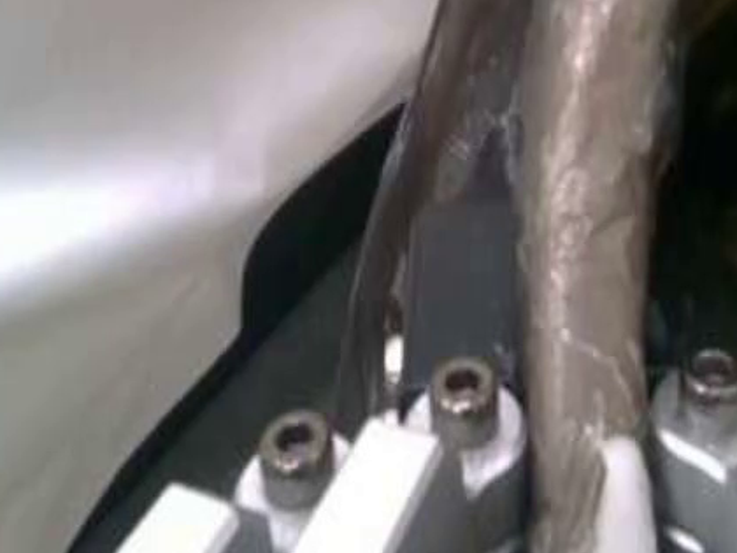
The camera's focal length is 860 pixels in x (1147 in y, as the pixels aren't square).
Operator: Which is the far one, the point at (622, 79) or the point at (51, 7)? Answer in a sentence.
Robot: Comparing how far the point at (622, 79) and the point at (51, 7) are from the camera, the farther is the point at (51, 7).
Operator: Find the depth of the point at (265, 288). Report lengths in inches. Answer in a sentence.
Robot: The point at (265, 288) appears at a camera distance of 12.6 inches.
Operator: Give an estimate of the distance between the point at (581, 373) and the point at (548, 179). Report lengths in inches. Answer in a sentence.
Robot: A string stretched from the point at (581, 373) to the point at (548, 179) would measure 0.7 inches.
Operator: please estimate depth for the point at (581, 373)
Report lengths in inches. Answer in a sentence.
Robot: The point at (581, 373) has a depth from the camera of 3.8 inches.
